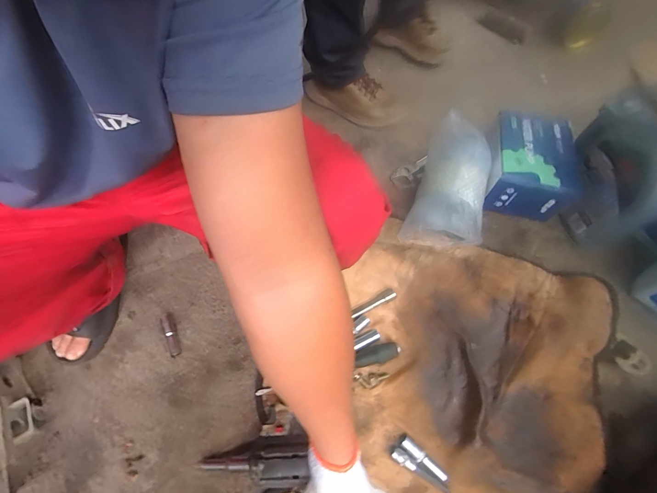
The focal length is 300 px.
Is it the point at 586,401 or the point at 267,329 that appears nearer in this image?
the point at 267,329

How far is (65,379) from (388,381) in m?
0.584

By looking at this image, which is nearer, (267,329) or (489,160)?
(267,329)

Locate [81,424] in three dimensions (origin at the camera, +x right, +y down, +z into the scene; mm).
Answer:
(-423, 305, 514)

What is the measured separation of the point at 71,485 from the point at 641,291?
1.033 m

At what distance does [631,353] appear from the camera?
0.520 m

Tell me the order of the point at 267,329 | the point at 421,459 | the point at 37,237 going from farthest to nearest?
the point at 421,459 → the point at 37,237 → the point at 267,329

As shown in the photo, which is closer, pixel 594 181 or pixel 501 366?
pixel 501 366

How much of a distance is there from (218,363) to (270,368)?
362 mm

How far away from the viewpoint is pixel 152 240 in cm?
64.8

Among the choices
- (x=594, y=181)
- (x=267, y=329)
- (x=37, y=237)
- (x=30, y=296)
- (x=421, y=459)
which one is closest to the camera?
(x=267, y=329)

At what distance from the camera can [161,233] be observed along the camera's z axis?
2.142 ft

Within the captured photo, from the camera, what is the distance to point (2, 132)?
0.688ft

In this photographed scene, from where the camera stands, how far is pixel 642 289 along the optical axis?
0.555m

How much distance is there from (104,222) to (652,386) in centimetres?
88.9

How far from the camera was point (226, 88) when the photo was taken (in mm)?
168

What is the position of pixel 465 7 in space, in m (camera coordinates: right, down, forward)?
(0.528, -0.920, 1.155)

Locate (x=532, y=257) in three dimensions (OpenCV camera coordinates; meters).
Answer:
(0.429, 0.024, 0.632)

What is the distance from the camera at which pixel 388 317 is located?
58.4 cm

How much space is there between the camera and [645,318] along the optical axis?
1.909ft

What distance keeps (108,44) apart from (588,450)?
742 mm

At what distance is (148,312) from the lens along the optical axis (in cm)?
60.8

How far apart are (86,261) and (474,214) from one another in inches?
27.18
